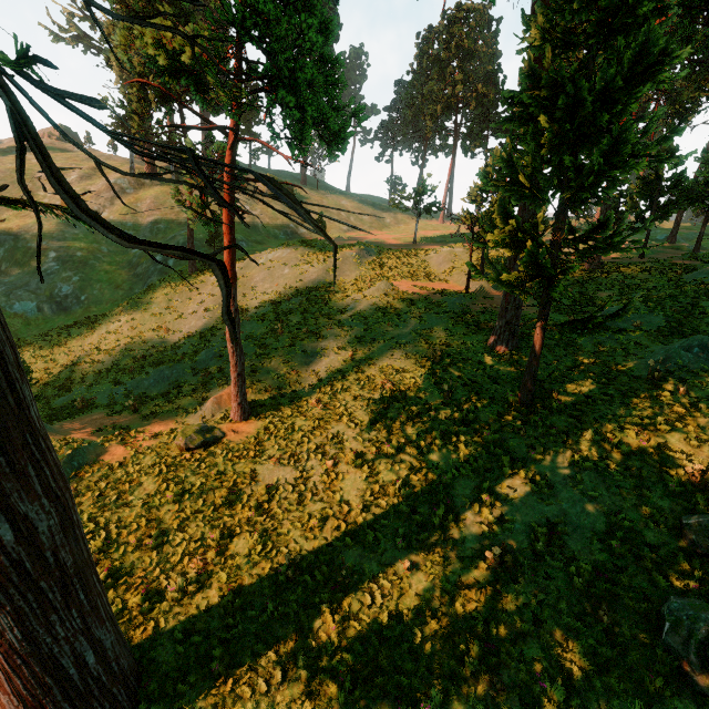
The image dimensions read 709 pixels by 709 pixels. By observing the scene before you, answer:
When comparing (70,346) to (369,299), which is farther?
(70,346)

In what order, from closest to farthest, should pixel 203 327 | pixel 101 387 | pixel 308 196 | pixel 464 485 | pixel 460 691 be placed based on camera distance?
pixel 460 691 → pixel 464 485 → pixel 101 387 → pixel 203 327 → pixel 308 196

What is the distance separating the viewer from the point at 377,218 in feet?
200

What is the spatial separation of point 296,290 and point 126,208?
104 feet

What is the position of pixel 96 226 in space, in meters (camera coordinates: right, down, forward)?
(-2.48, -1.23, 3.41)

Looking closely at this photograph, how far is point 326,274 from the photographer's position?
29016mm

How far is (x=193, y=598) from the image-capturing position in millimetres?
9719

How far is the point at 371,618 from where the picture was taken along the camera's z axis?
27.5ft

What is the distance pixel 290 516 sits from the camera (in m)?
11.3

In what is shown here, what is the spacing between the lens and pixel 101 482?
42.6 ft

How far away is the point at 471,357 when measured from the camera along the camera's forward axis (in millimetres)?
16312

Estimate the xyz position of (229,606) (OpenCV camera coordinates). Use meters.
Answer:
(-3.19, 6.45, 9.08)

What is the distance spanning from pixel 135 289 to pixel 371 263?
23655mm

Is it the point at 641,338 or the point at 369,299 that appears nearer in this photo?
the point at 641,338

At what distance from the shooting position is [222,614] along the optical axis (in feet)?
29.9

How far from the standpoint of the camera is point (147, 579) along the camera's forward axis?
10.3m

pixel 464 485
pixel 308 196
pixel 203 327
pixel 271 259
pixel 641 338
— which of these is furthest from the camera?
pixel 308 196

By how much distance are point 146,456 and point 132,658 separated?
305 inches

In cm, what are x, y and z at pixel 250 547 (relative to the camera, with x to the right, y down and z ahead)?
(-312, 582, 1068)

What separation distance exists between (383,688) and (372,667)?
40 centimetres

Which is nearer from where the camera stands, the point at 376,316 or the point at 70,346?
the point at 376,316

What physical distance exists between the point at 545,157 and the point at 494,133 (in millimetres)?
59518

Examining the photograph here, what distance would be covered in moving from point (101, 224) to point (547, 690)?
9.52 m
